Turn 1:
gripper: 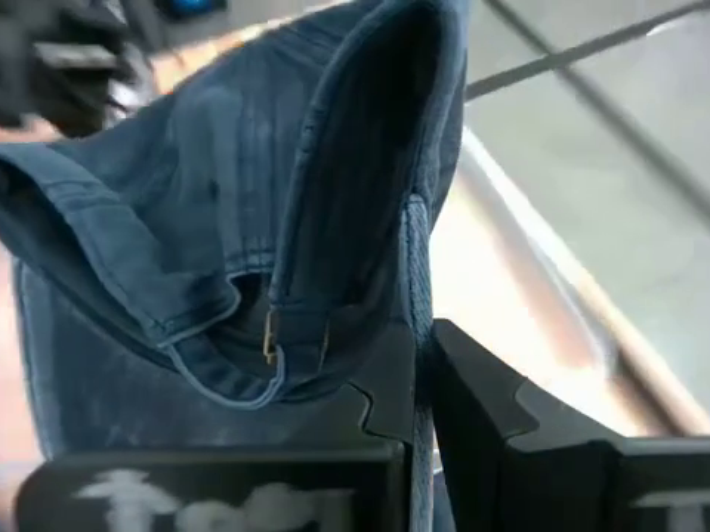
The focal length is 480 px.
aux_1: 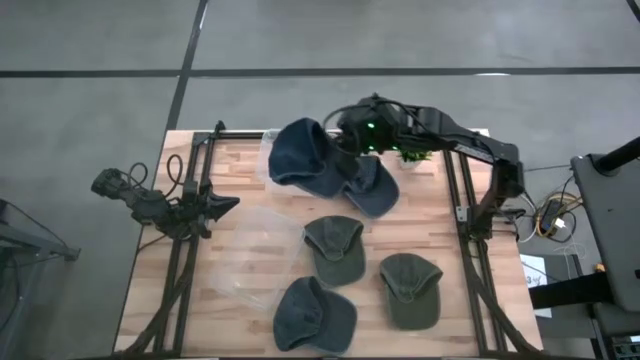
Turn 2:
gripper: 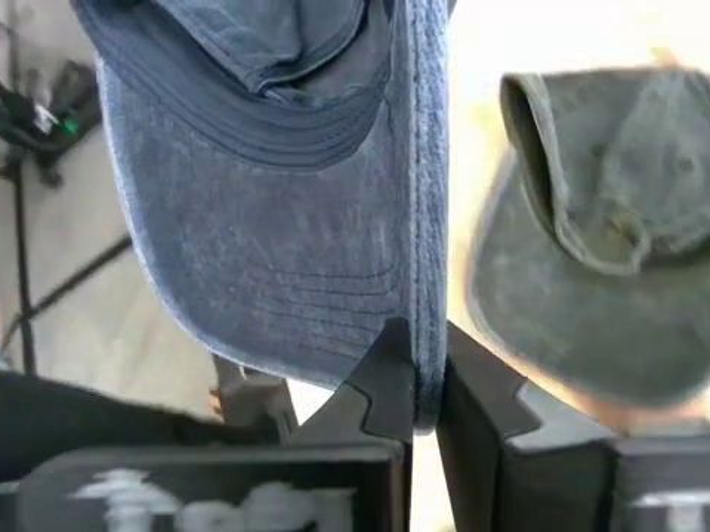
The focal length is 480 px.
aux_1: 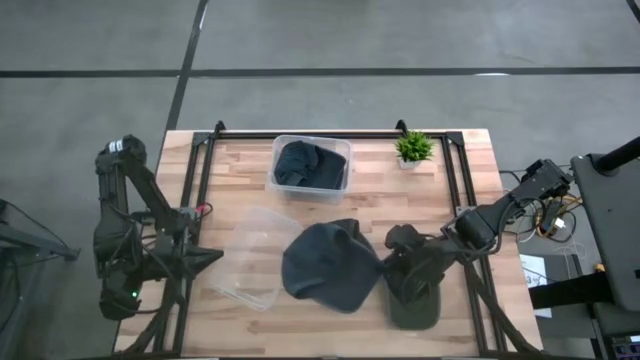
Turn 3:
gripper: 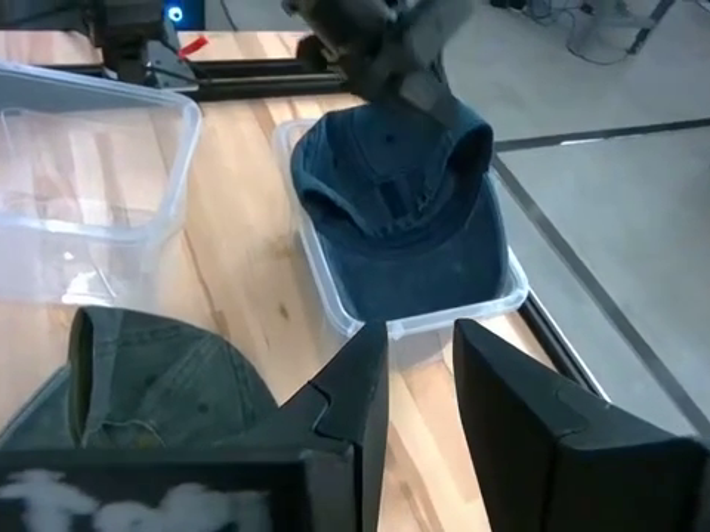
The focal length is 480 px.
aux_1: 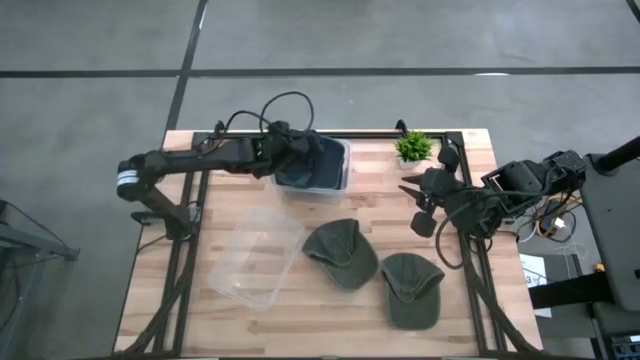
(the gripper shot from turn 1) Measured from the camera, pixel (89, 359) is 18 centimetres away.
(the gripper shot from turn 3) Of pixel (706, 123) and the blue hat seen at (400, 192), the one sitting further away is pixel (706, 123).
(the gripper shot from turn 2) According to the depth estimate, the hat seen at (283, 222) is 17 centimetres from the camera.
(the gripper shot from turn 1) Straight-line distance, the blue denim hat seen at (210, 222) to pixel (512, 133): 173 centimetres.
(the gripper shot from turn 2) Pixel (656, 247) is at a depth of 28 centimetres.
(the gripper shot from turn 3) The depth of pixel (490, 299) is 45 centimetres.
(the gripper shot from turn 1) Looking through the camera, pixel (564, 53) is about 191 centimetres away.
